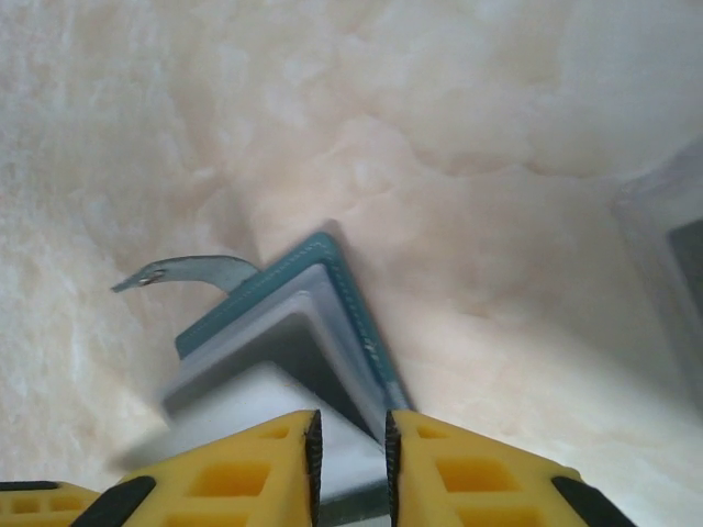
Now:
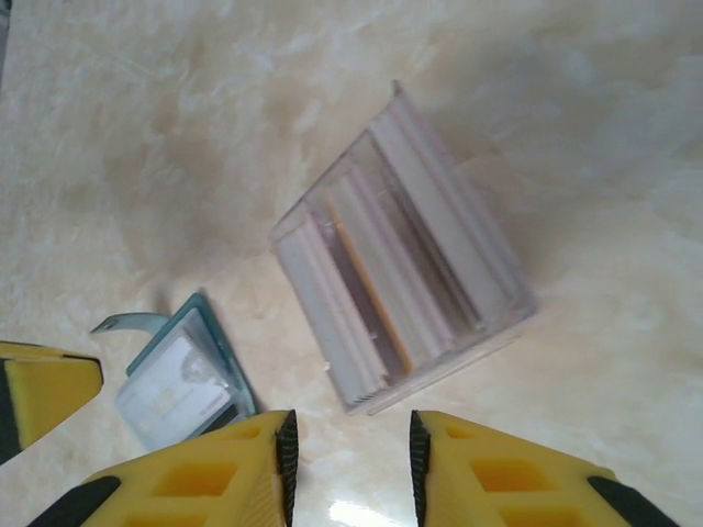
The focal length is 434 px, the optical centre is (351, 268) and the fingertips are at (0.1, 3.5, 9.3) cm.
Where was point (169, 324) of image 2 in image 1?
[261, 282]
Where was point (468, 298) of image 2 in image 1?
out of view
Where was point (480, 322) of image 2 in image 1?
out of view
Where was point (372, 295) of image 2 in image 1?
out of view
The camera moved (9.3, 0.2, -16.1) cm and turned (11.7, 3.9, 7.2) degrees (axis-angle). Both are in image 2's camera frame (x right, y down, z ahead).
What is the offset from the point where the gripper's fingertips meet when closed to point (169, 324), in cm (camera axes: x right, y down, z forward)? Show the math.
In image 1: (261, 282)
Lens distortion: small
Corrected for the turn = (261, 282) rotated by (-11.7, -3.9, -7.2) degrees = (235, 387)
Shift in x = 235 − 169 = 66 px
Pixels from centre = 235 − 351 = -116 px
Depth = (focal length × move right − pixels from centre × move ahead) / shift = (434 × 9.3 − (-116) × (-16.1)) / 66 = (4036.2 − 1867.6) / 66 = 2168.6 / 66 = 32.9 cm
Right of the camera = (x − centre x) × depth / focal length = (169 − 351) × 32.9 / 434 = -13.8 cm
Down from the camera = (y − centre y) × depth / focal length = (324 − 268) × 32.9 / 434 = 4.2 cm
From the fingertips = (right, down, depth) − fingertips = (-13.8, 4.2, 32.9) − (0.1, 3.5, 9.3) = (-13.9, 0.7, 23.6) cm
Is that point where the fingertips would close? no
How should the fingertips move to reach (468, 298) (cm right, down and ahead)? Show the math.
In image 1: out of view, so can't triangulate
Depth ≈ 14.3 cm
Right of the camera = (x − centre x) × depth / focal length = (468 − 351) × 14.3 / 434 = 3.9 cm
Down from the camera = (y − centre y) × depth / focal length = (298 − 268) × 14.3 / 434 = 1.0 cm
From the fingertips = (right, down, depth) − fingertips = (3.9, 1.0, 14.3) − (0.1, 3.5, 9.3) = (3.8, -2.5, 5.0) cm
Is that point where the fingertips would close? no
